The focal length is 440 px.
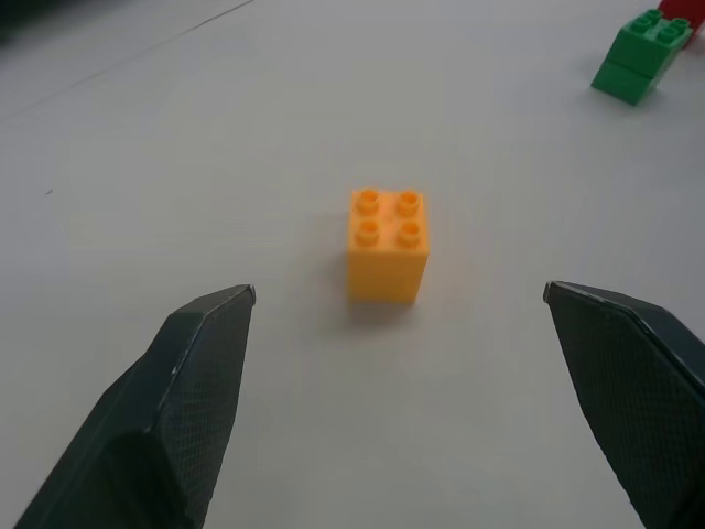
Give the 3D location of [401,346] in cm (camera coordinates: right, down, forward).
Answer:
(1.8, 3.0, 16.1)

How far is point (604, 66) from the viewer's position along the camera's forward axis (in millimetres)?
256

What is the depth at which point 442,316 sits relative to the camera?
0.557ft

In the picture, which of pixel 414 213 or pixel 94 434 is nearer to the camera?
pixel 94 434

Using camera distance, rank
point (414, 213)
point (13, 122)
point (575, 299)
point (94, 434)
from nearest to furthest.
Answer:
point (94, 434), point (575, 299), point (414, 213), point (13, 122)

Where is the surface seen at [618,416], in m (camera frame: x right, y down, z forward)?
(0.045, 0.026, 0.073)

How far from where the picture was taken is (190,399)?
64 millimetres

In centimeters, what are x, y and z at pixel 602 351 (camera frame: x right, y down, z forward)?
(4.5, 1.5, 7.8)

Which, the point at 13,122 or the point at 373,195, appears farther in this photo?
the point at 13,122

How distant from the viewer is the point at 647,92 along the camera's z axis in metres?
0.254

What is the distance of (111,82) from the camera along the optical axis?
0.268 meters

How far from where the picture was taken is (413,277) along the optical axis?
0.164m

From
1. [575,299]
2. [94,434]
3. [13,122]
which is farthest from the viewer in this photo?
[13,122]

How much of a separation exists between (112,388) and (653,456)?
81mm

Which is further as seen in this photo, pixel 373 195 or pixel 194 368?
pixel 373 195

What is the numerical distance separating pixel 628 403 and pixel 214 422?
69 millimetres

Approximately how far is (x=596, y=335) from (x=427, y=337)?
0.282 feet

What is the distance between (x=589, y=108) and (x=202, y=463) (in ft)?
0.915

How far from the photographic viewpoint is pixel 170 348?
6.5cm

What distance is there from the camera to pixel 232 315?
0.085m

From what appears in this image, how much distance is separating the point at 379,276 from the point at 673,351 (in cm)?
10.8

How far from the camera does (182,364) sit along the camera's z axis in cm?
6.3
